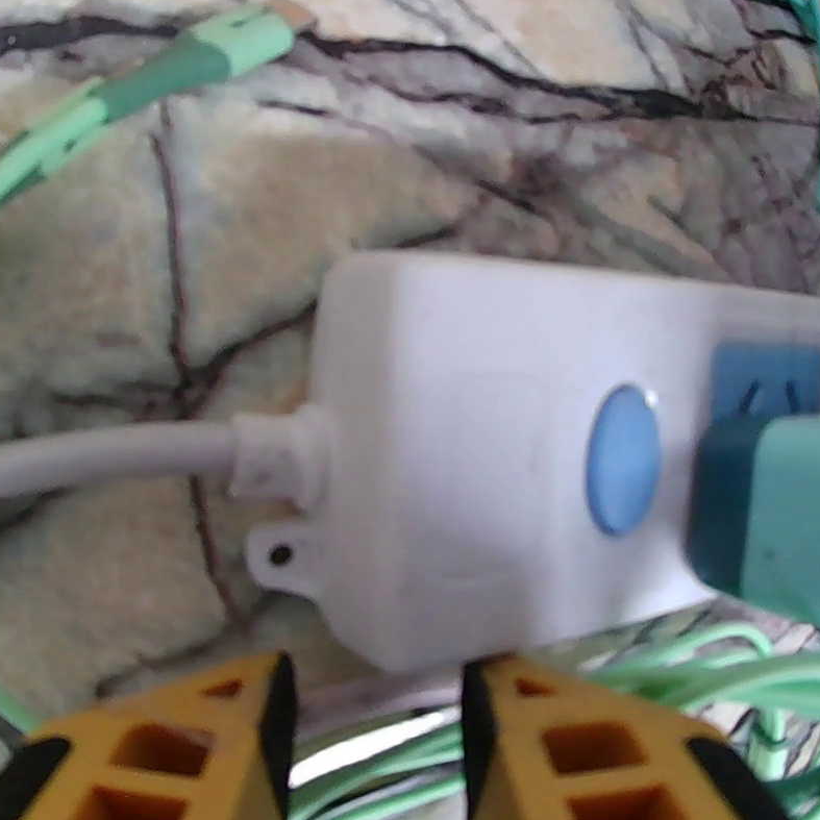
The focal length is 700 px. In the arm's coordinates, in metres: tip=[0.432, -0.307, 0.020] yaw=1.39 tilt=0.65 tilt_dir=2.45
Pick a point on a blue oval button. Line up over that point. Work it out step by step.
Blue oval button: pixel (624, 456)
Where the gripper would land: (323, 634)
Error right in the image ~ 0.030 m
Error up in the image ~ 0.029 m
Image right, in the arm's axes = (cos(yaw), sin(yaw)) = (cos(1.39), sin(1.39)) = (0.180, 0.984)
Image up, in the arm's axes = (-sin(yaw), cos(yaw)) = (-0.984, 0.180)
Move = error right * image right + error up * image up = 0.030 * (0.180, 0.984) + 0.029 * (-0.984, 0.180) = (-0.023, 0.035) m
Goal = tip + move = (0.432, -0.307) + (-0.023, 0.035) = (0.409, -0.272) m
Distance to move = sqrt((-0.023)**2 + 0.035**2) = 0.042 m
Lined up already (within 0.02 m)? 0.042 >= 0.02, so no
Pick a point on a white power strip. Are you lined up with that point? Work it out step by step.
White power strip: pixel (495, 505)
Where the gripper would land: (323, 634)
Error right in the image ~ 0.011 m
Error up in the image ~ 0.024 m
Image right, in the arm's axes = (cos(yaw), sin(yaw)) = (cos(1.39), sin(1.39)) = (0.180, 0.984)
Image up, in the arm's axes = (-sin(yaw), cos(yaw)) = (-0.984, 0.180)
Move = error right * image right + error up * image up = 0.011 * (0.180, 0.984) + 0.024 * (-0.984, 0.180) = (-0.022, 0.015) m
Goal = tip + move = (0.432, -0.307) + (-0.022, 0.015) = (0.410, -0.292) m
Distance to move = sqrt((-0.022)**2 + 0.015**2) = 0.027 m
Lined up (within 0.02 m)? 0.027 >= 0.02, so no
